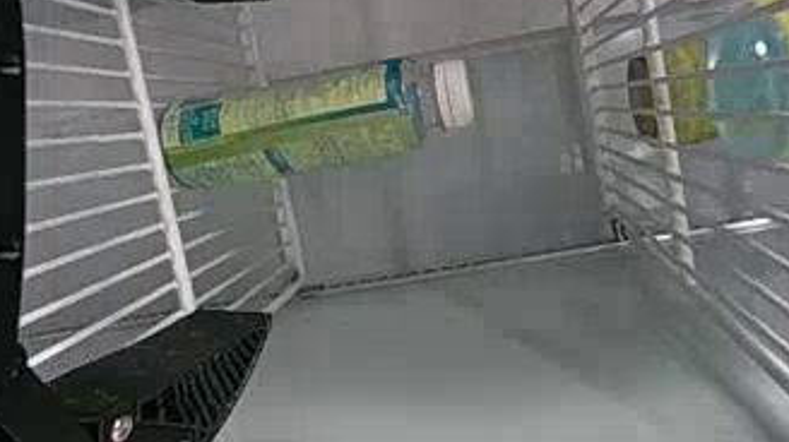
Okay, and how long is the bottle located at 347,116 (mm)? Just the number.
179
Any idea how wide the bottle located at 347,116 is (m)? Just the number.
0.053
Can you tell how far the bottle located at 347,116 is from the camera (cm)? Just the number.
28.3
